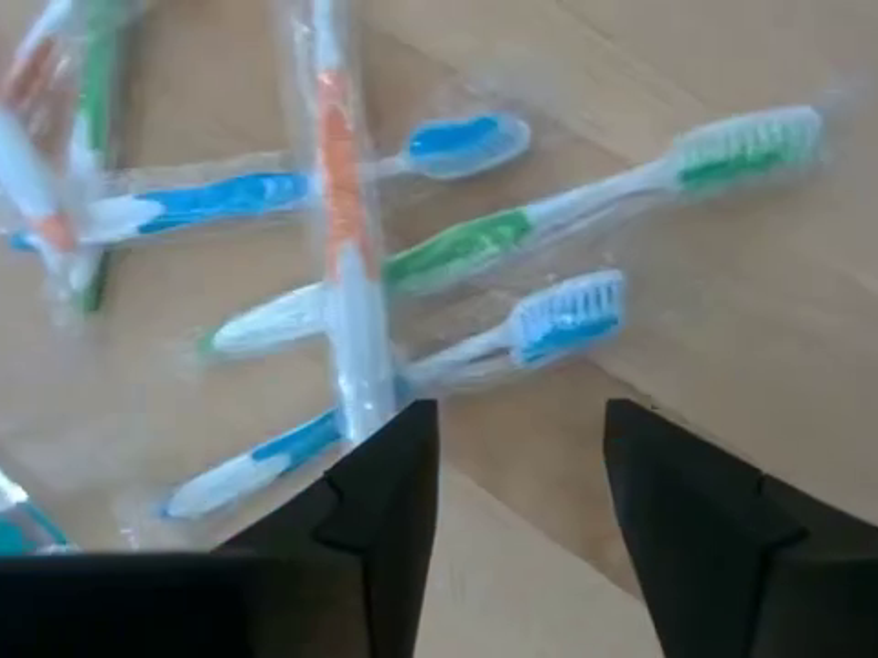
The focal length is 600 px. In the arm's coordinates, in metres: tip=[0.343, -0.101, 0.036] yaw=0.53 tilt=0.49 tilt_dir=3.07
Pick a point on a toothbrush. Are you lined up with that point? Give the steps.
Toothbrush: pixel (567, 317)
Where the gripper would land: (587, 382)
Error right in the image ≈ -0.004 m
Error up in the image ≈ 0.016 m
Image right, in the arm's axes = (cos(yaw), sin(yaw)) = (cos(0.53), sin(0.53)) = (0.863, 0.506)
Image up, in the arm's axes = (-sin(yaw), cos(yaw)) = (-0.506, 0.863)
Move = error right × image right + error up × image up = -0.004 × (0.863, 0.506) + 0.016 × (-0.506, 0.863) = (-0.012, 0.012) m
Target = tip + move = (0.343, -0.101) + (-0.012, 0.012) = (0.331, -0.089) m
Distance to move = √((-0.012)² + 0.012²) = 0.017 m
Lined up (within 0.02 m)? 0.017 < 0.02, so yes
